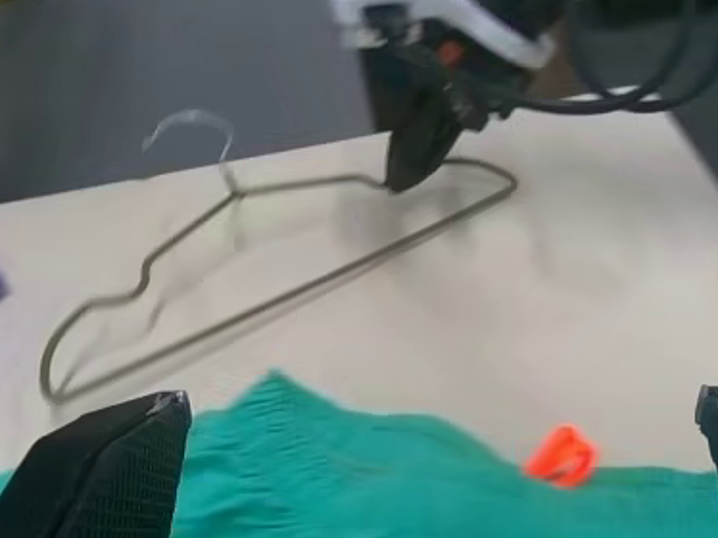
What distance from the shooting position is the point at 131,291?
45.7cm

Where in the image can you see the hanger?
(256, 277)

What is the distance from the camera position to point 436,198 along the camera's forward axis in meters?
0.455

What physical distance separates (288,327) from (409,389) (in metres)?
0.090

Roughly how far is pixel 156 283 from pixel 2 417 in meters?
0.121

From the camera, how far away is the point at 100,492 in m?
0.073

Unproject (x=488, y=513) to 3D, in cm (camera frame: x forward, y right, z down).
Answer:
(21.7, 3.8, 7.3)

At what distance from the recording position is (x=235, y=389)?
0.337m

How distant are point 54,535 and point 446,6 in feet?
1.111

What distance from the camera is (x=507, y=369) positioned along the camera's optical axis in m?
0.299

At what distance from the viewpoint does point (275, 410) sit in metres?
0.288

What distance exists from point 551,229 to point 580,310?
7.7cm

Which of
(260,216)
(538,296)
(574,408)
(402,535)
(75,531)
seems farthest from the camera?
(260,216)

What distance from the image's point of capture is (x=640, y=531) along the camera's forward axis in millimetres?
201

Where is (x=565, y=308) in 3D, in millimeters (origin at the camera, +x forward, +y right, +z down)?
(328, 90, 17)

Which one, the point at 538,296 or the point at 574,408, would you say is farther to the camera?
the point at 538,296

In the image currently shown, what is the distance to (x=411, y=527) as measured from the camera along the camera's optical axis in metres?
0.220

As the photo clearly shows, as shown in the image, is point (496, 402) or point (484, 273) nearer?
point (496, 402)
